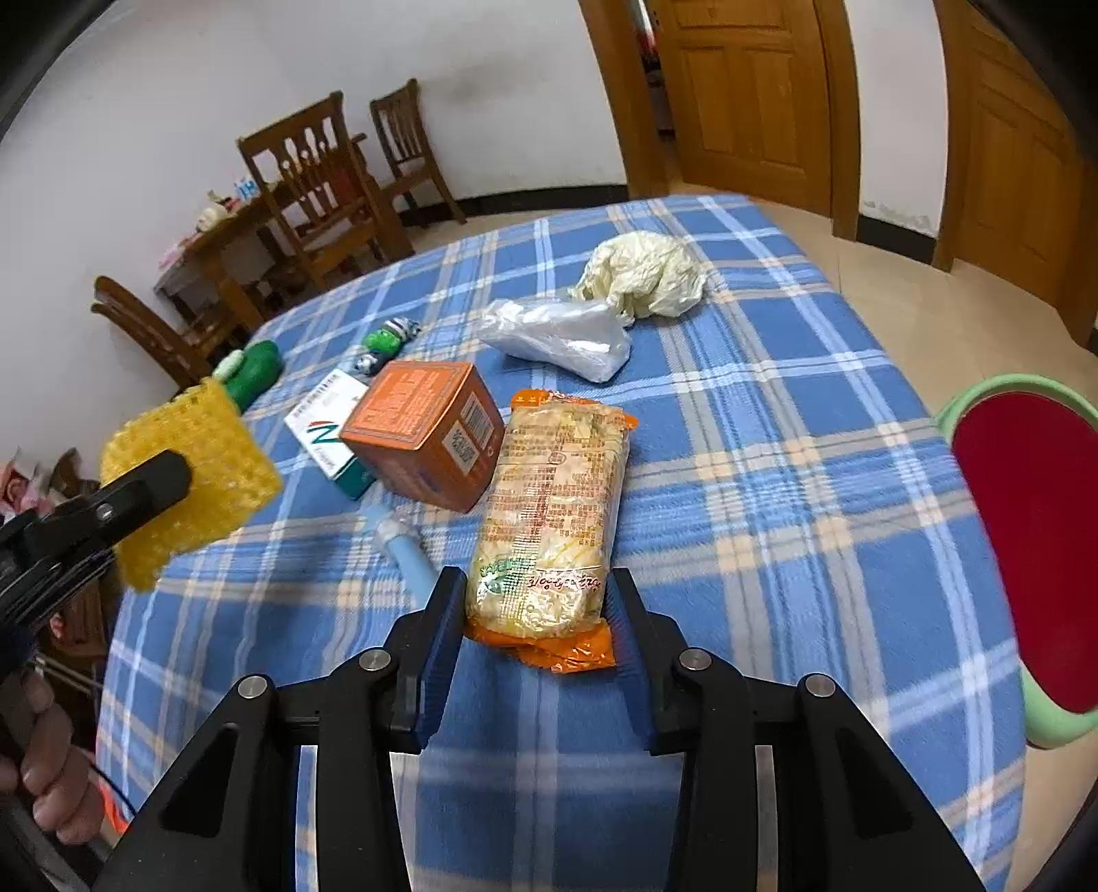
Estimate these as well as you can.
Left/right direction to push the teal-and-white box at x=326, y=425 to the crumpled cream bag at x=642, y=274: right.
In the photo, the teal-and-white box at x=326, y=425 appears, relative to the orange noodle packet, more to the left.
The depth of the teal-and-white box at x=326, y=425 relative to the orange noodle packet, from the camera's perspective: farther.
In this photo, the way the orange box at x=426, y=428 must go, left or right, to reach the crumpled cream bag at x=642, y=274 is right.
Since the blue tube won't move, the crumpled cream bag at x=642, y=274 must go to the left in the image to meet it.
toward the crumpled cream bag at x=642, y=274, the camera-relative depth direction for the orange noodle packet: farther
